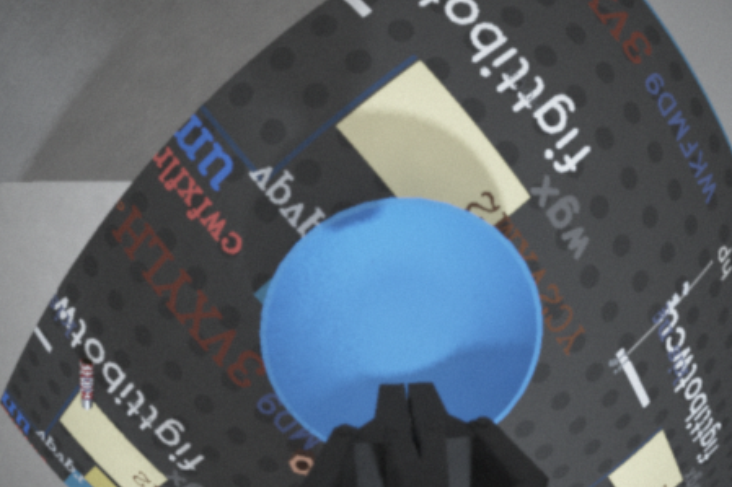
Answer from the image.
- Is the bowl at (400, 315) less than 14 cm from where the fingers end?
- yes
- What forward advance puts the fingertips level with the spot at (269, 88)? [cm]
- roughly 9.1 cm
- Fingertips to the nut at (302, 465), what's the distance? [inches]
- roughly 5.8 in
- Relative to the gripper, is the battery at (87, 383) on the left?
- yes
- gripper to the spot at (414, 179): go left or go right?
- right
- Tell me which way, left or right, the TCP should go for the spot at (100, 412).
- left
